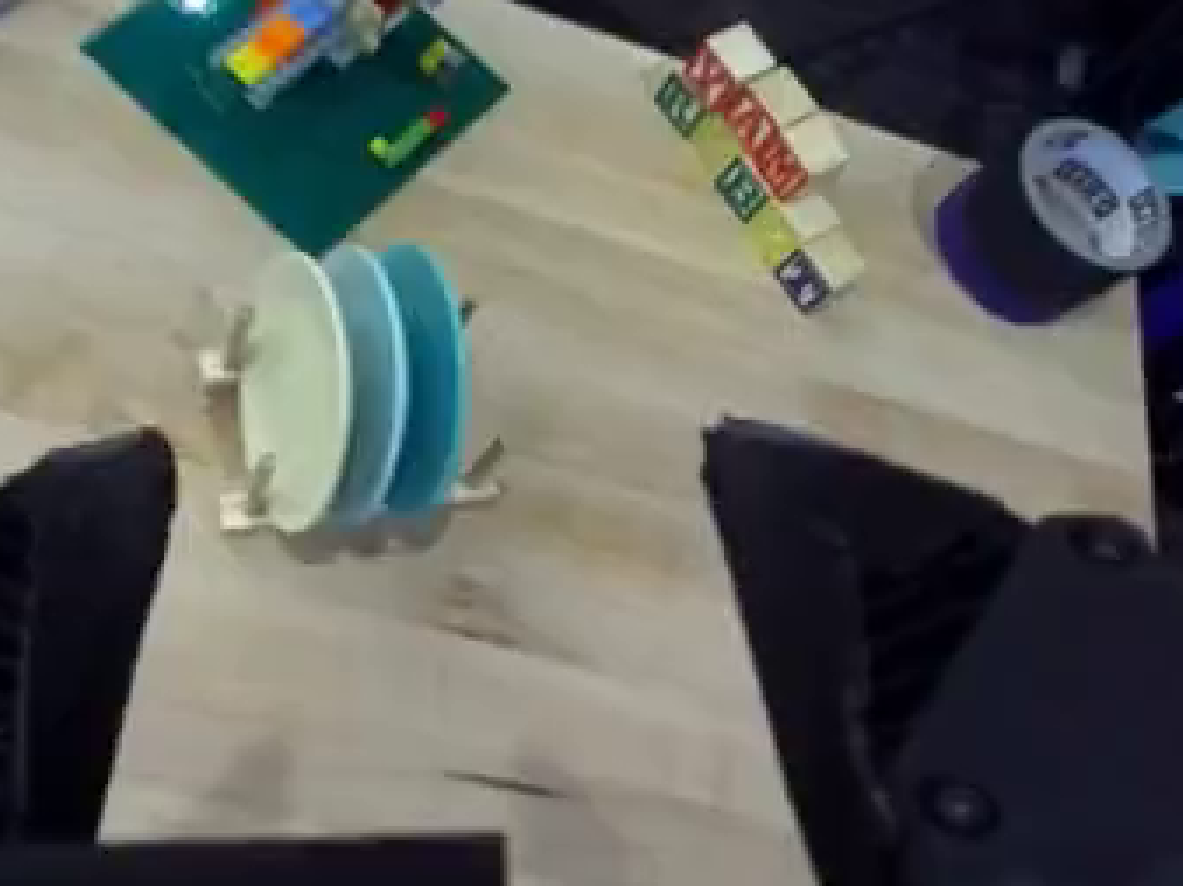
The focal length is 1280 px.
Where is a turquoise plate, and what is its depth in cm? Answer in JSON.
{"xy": [428, 467], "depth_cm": 51.1}
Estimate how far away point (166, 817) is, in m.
0.507
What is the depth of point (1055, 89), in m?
2.139
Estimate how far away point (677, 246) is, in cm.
68.6
